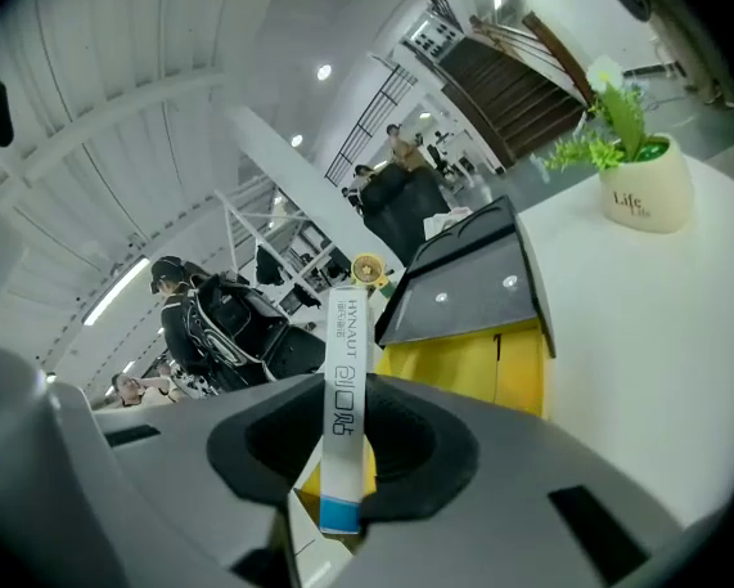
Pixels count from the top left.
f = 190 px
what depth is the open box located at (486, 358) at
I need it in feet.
Somewhere near 0.6 feet.
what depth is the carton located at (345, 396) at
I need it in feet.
Somewhere near 0.3 feet.
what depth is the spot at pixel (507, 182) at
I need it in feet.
Somewhere near 5.7 feet.
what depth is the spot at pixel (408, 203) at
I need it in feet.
Somewhere near 3.6 feet.
